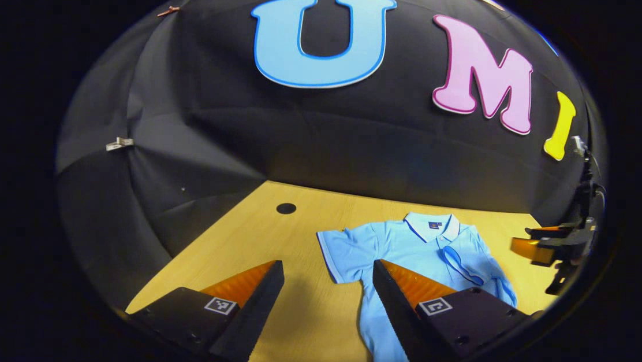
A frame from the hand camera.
camera to the polo shirt at (417, 251) distance pls
A) 161 mm
B) 350 mm
B
I'm wondering how far the polo shirt at (417, 251) is from the small dark label at (435, 224).
A) 647 mm
B) 300 mm
C) 139 mm
C
i need the depth for the small dark label at (435, 224)
A) 209 mm
B) 101 mm
C) 435 mm
C
does point (414, 226) sit further than 200 mm away from the lens
A) No
B) Yes
B
camera to point (422, 234) distance pls
A) 655 mm
B) 403 mm
B
